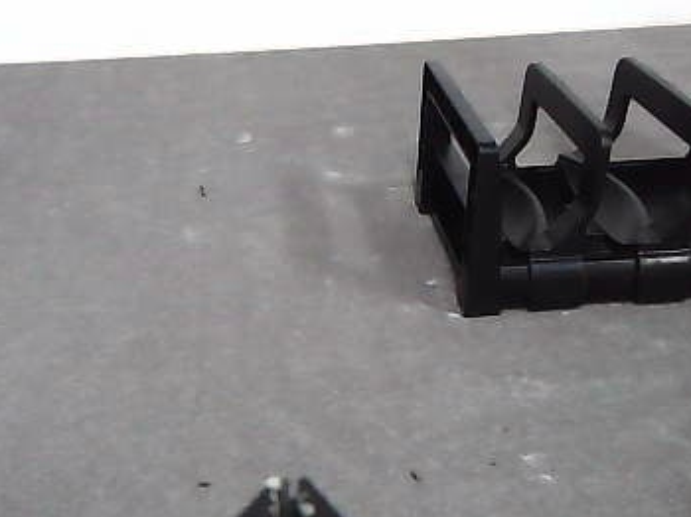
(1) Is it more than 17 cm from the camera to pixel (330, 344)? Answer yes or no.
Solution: Yes
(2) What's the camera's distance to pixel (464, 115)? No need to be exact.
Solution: Roughly 40 cm
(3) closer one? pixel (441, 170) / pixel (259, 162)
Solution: Pixel (441, 170)
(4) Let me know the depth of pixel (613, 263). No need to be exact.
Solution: Roughly 40 cm
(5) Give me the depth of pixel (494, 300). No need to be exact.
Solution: Roughly 40 cm
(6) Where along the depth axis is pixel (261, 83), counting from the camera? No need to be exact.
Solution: Roughly 68 cm
